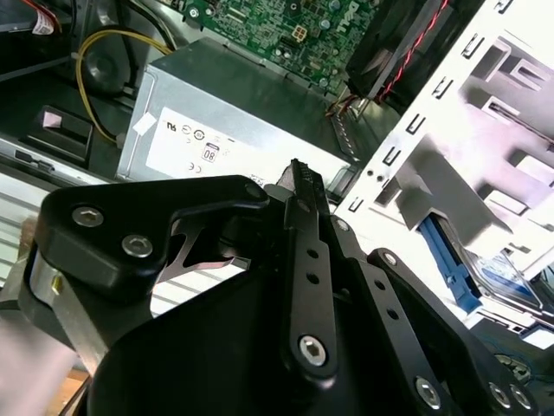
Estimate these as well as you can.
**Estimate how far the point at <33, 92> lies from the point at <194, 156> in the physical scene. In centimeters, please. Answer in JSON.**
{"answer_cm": 18.9}

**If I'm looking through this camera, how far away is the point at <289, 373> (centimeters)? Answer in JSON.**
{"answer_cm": 6.0}

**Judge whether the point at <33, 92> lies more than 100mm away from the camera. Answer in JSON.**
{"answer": true}

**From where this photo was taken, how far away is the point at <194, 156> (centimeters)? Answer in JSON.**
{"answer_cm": 21.7}

